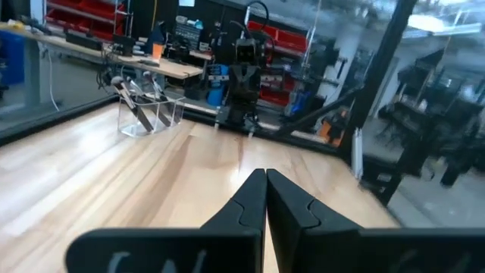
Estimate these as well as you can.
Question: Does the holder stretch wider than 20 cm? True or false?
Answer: False.

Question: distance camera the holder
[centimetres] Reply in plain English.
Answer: The distance from the camera to the holder is 59.2 cm.

